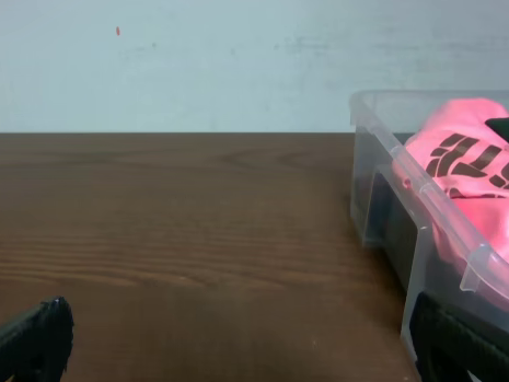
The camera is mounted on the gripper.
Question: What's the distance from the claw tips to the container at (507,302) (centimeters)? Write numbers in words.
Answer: thirteen centimetres

